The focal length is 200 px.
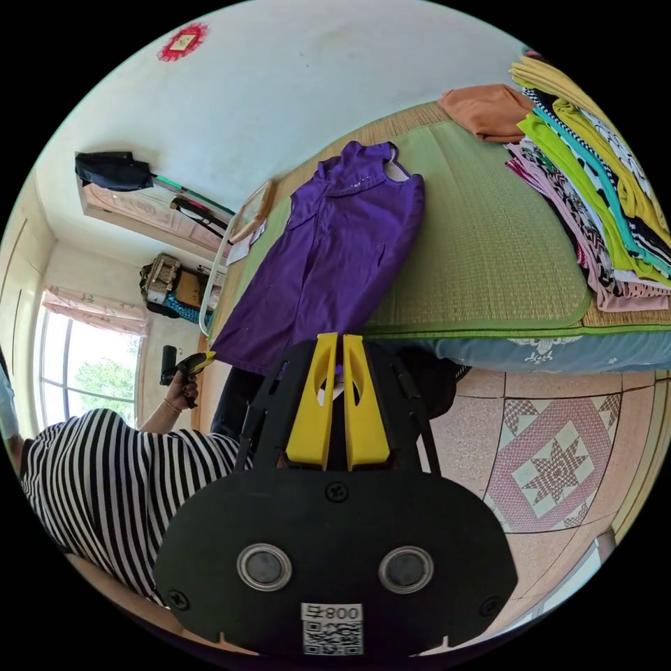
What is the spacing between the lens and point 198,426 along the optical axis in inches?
117.06

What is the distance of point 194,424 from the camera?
294.3cm

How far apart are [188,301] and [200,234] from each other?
1081 millimetres

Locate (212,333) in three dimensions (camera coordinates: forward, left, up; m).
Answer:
(1.133, 0.823, 0.052)

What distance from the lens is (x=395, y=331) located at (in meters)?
0.400

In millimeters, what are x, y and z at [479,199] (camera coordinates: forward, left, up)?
(319, -333, 333)

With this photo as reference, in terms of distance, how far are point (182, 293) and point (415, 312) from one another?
3128 millimetres

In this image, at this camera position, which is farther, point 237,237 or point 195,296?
point 195,296

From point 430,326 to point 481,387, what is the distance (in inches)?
26.19

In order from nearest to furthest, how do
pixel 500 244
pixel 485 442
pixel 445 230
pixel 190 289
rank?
1. pixel 500 244
2. pixel 445 230
3. pixel 485 442
4. pixel 190 289

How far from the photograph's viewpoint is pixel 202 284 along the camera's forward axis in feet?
8.166

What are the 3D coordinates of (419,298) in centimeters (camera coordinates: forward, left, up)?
(38.1, -16.6, 8.9)

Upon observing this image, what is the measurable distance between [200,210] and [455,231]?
1874 millimetres

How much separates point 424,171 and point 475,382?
86.3 centimetres

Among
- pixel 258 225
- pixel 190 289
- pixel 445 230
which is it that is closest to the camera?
pixel 445 230

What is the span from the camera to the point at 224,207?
1.294 meters

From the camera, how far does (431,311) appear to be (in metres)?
0.359

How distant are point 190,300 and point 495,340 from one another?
129.89 inches

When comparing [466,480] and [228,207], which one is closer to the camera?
[466,480]

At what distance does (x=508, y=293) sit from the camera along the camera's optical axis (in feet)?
0.888

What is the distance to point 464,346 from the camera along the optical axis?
1.091 feet

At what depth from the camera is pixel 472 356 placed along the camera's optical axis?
34.6 cm

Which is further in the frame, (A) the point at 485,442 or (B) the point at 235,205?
(B) the point at 235,205
